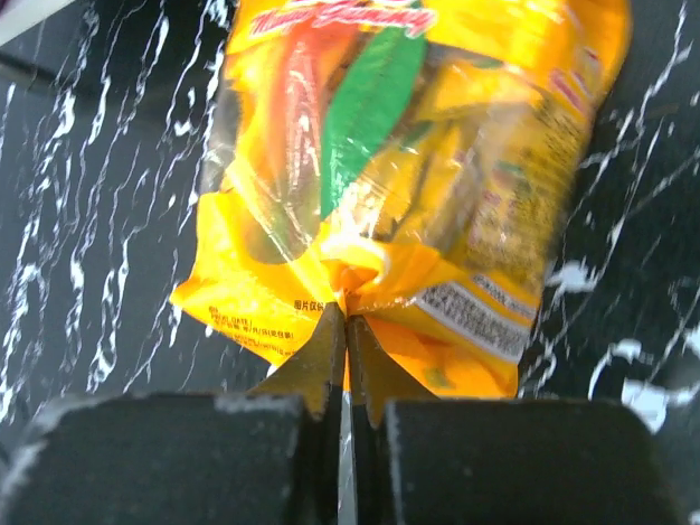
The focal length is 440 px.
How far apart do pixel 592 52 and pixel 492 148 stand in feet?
0.17

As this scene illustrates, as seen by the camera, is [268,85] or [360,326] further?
[268,85]

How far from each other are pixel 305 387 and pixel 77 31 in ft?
1.40

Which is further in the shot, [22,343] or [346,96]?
[22,343]

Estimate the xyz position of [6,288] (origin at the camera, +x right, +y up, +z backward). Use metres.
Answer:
(-0.317, -0.024, -0.401)

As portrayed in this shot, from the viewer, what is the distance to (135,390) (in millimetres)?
285

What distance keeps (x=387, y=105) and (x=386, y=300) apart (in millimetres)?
58

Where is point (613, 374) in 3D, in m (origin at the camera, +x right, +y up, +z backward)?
(0.090, -0.038, -0.147)

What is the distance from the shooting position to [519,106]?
12.9cm

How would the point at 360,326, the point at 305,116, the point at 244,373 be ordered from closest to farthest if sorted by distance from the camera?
the point at 360,326 → the point at 305,116 → the point at 244,373

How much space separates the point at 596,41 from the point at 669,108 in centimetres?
3.3

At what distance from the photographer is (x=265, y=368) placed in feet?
0.75

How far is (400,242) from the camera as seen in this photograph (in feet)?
0.41

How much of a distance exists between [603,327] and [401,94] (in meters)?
0.10

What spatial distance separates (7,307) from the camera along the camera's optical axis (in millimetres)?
398

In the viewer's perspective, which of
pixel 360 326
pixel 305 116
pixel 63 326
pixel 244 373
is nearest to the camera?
pixel 360 326

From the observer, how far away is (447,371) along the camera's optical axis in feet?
0.45

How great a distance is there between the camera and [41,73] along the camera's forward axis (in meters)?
0.40

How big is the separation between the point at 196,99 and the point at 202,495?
0.953 ft

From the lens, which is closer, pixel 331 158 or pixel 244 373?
pixel 331 158

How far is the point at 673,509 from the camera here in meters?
0.03

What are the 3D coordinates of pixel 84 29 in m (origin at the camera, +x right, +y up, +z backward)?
(-0.223, 0.195, -0.366)

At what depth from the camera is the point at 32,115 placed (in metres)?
0.40
